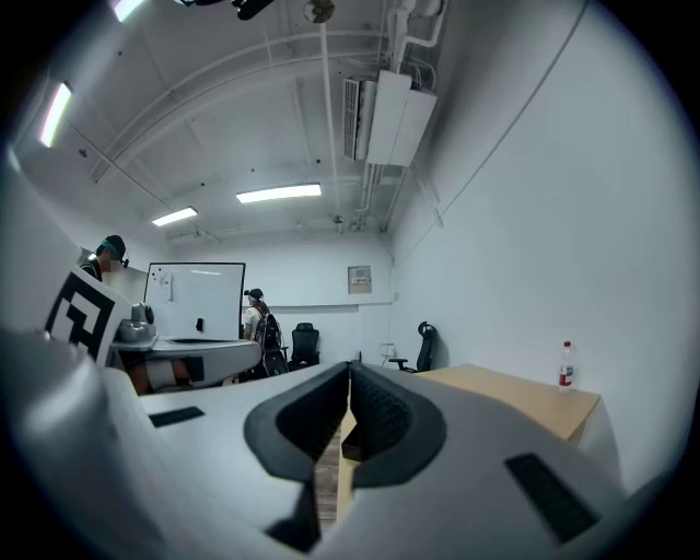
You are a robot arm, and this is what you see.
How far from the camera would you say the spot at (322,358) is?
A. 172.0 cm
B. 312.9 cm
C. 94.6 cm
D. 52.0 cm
B.

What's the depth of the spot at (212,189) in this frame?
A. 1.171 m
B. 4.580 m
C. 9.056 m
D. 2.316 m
D.

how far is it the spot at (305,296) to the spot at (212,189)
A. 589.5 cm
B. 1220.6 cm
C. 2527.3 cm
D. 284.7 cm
D.

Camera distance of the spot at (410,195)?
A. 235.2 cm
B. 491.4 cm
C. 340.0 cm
A.

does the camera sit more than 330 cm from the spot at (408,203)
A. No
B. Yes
A.

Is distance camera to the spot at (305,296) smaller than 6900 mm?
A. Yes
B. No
A.

